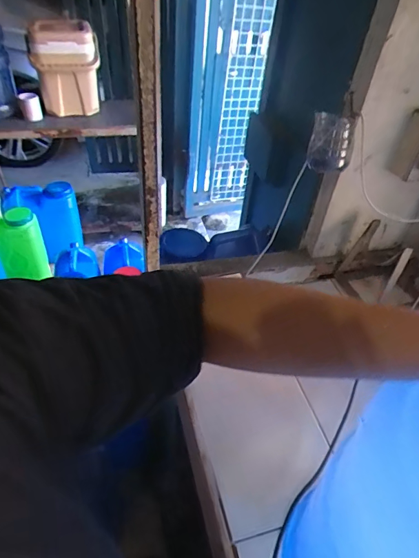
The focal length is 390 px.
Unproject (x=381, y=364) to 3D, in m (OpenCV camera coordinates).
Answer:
(0.130, 0.065, 0.292)

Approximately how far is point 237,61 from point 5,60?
1102 mm

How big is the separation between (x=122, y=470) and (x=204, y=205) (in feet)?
5.672

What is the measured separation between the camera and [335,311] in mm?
293

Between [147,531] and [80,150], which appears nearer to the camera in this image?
[147,531]

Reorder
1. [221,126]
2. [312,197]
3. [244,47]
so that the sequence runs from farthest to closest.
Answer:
[221,126] → [244,47] → [312,197]

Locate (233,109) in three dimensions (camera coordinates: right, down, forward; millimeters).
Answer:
(130, -928, 2117)

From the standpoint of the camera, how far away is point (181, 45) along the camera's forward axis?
236.9 cm

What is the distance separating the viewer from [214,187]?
2.430 metres

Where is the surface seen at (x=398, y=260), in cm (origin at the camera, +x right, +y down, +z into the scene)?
(37.3, -3.6, 76.2)

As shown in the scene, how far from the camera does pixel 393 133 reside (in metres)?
0.725

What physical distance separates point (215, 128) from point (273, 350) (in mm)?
2283

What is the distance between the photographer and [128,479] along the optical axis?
44.87 inches

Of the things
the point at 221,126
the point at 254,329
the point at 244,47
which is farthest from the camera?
the point at 221,126

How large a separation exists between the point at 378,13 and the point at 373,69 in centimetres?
7.7

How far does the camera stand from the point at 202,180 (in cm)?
245.0

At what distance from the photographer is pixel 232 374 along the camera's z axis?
25.80 inches

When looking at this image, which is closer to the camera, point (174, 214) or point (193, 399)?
point (193, 399)

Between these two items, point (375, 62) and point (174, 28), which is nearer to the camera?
point (375, 62)

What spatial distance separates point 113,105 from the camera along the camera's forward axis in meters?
1.908

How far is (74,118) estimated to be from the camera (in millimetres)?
1807

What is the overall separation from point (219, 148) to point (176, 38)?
695 millimetres

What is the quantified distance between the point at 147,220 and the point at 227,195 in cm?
185.7
